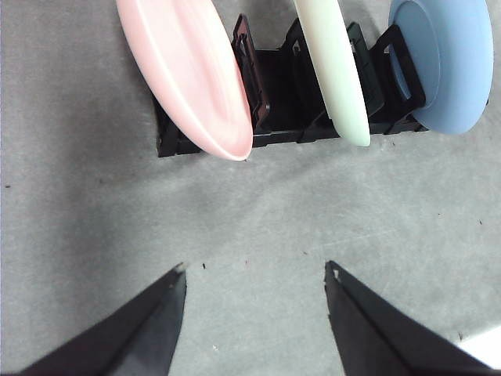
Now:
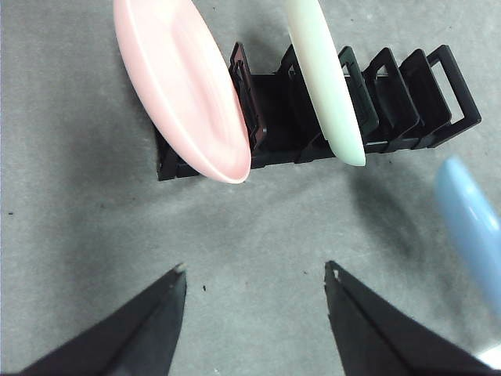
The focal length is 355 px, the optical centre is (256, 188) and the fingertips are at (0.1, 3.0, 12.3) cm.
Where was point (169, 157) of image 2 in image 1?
[169, 133]
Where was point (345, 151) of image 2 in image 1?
[349, 130]
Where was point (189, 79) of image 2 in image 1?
[191, 52]
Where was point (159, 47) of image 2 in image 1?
[160, 16]
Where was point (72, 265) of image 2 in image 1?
[70, 239]
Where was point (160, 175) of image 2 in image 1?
[160, 151]
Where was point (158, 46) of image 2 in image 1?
[159, 15]
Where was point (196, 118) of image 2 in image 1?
[198, 92]
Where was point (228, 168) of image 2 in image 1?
[230, 144]
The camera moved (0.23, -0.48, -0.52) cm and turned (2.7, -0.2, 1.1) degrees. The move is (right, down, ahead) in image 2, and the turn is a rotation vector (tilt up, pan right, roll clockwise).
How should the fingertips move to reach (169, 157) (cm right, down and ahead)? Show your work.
In image 1: (169, 133)
Lens distortion: small
Corrected for the turn = (169, 133) rotated by (-2.7, 0.2, -1.1) degrees = (170, 152)
Shift in y = 152 - 157 = -5 px, too small to triangulate
Depth by eye ≈ 32.6 cm
Right of the camera = (x - centre x) * depth / focal length = (169 - 256) * 32.6 / 355 = -8.0 cm
Down from the camera = (y - centre y) * depth / focal length = (157 - 188) * 32.6 / 355 = -2.8 cm
Offset = (right, down, depth) - fingertips = (-8.0, -2.8, 32.6) - (0.1, 3.0, 12.3) = (-8.1, -5.8, 20.3) cm
Would the fingertips close on that exact spot? no
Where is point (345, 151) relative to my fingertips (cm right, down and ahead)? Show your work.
In image 1: (349, 130)
Lens distortion: small
Corrected for the turn = (349, 130) rotated by (-2.7, 0.2, -1.1) degrees = (349, 145)
Shift in y = 145 - 151 = -6 px, too small to triangulate
Depth by eye ≈ 33.4 cm
Right of the camera = (x - centre x) * depth / focal length = (345 - 256) * 33.4 / 355 = 8.4 cm
Down from the camera = (y - centre y) * depth / focal length = (151 - 188) * 33.4 / 355 = -3.5 cm
Offset = (right, down, depth) - fingertips = (8.4, -3.5, 33.4) - (0.1, 3.0, 12.3) = (8.3, -6.5, 21.1) cm
Would the fingertips close on that exact spot? no
